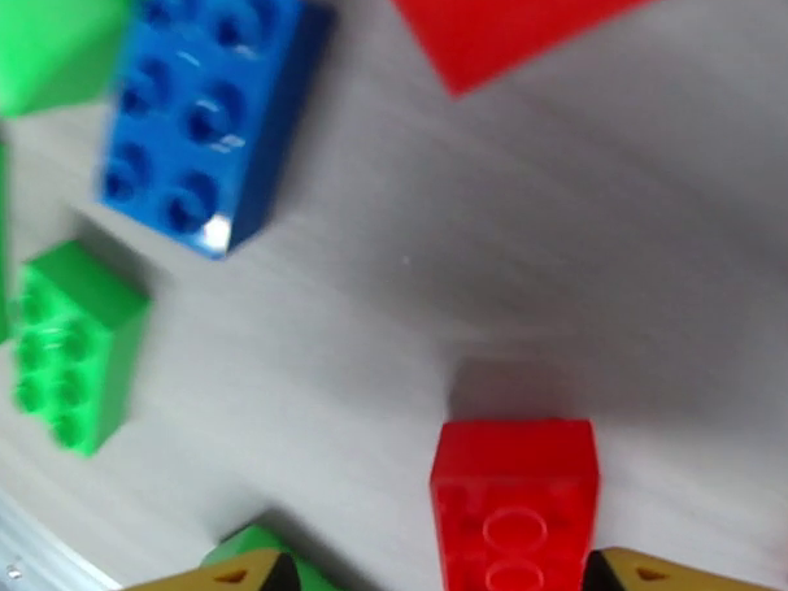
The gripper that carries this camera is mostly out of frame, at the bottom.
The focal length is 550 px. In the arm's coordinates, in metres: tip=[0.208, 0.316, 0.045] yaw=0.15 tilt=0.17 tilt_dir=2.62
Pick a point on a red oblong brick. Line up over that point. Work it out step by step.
Red oblong brick: pixel (516, 531)
Going straight down, the gripper lands at: (466, 540)
Gap right in the picture ≈ 0.010 m
Gap up in the picture ≈ 0.004 m
Picture right, in the arm's axes = (cos(yaw), sin(yaw)) = (cos(0.15), sin(0.15)) = (0.989, 0.149)
Picture up, in the arm's axes = (-sin(yaw), cos(yaw)) = (-0.149, 0.989)
Move = gap right × picture right + gap up × picture up = 0.010 × (0.989, 0.149) + 0.004 × (-0.149, 0.989) = (0.009, 0.005) m
New position = tip + move = (0.208, 0.316) + (0.009, 0.005) = (0.217, 0.321) m
Length of the move = √(0.009² + 0.005²) = 0.010 m
Lined up before moving (within 0.02 m)? 0.010 < 0.02, so yes
